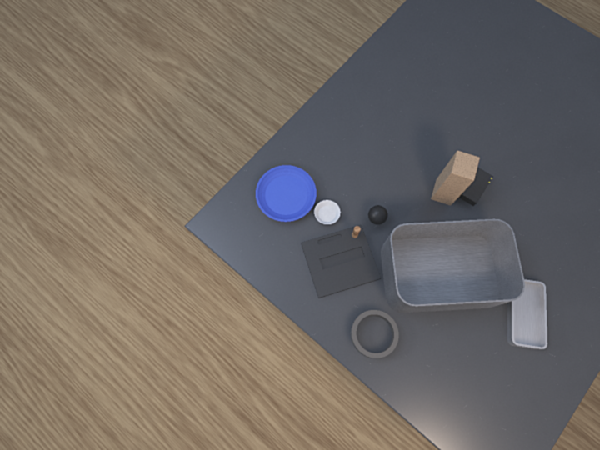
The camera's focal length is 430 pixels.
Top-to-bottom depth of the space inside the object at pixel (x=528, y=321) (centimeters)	1.8 cm
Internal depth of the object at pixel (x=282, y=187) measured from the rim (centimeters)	1.3 cm
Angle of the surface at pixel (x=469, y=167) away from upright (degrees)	90°
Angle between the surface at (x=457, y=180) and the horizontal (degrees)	90°
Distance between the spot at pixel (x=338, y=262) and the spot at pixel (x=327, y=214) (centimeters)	11.1 cm
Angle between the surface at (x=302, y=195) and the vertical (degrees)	90°
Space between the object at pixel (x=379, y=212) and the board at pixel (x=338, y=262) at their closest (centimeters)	2.1 cm
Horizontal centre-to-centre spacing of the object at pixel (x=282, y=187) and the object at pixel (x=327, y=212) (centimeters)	10.2 cm
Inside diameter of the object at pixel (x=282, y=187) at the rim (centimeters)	12.6 cm
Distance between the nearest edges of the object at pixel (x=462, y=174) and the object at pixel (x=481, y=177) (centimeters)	0.9 cm
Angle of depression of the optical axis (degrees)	72°
